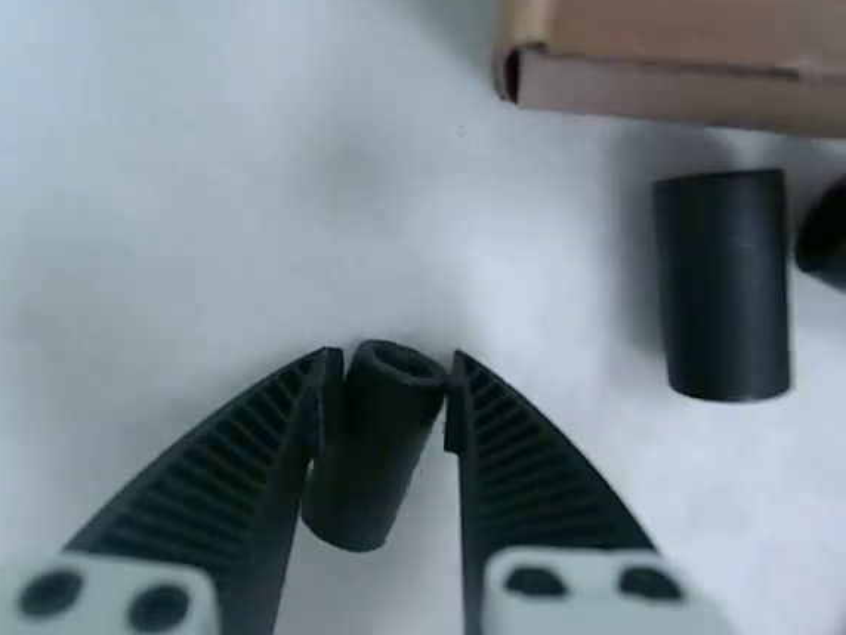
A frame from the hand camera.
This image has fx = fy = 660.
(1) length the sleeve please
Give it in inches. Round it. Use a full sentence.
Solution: The longest measurement of the sleeve is around 2 inches.
